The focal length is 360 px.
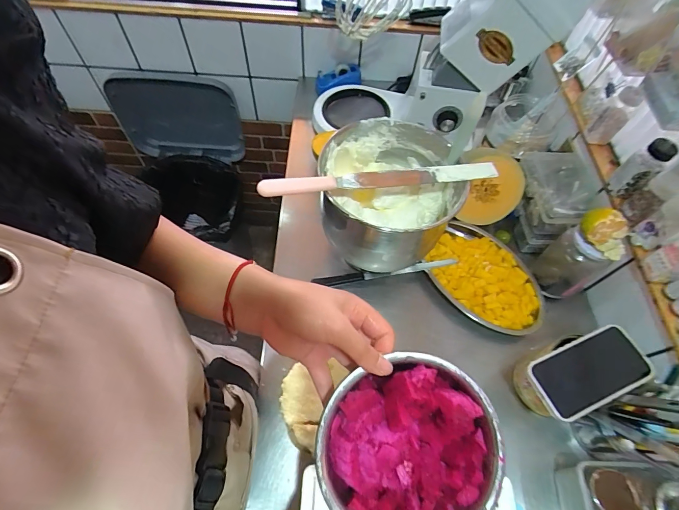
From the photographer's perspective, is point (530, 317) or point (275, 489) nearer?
point (275, 489)

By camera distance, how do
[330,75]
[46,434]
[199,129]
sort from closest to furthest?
1. [46,434]
2. [330,75]
3. [199,129]

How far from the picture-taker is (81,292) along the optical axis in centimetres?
18.8

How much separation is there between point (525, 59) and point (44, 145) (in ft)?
2.466

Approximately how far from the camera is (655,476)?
0.479 m

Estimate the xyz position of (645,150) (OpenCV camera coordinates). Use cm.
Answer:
(50.5, -17.2, 59.9)

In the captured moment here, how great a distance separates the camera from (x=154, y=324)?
23.8cm

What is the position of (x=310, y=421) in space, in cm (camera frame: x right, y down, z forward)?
(-4.2, 24.5, 53.5)

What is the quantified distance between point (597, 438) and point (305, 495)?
446 millimetres

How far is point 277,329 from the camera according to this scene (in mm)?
308

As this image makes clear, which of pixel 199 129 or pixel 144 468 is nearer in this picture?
pixel 144 468

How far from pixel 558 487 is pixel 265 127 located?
3.647 ft

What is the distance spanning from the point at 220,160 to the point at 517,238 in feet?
3.156

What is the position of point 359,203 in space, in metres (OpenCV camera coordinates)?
(0.033, -0.084, 0.597)

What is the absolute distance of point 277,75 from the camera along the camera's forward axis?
1.051 meters

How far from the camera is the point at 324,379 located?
1.120ft

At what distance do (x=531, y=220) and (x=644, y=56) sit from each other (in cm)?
30.1

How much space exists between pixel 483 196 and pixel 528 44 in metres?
0.270

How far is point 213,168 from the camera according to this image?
3.994ft

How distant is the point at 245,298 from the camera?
311 mm

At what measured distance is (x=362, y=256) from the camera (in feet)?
1.963

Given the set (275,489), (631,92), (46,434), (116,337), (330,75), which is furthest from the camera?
(330,75)

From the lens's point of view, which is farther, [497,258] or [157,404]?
[497,258]
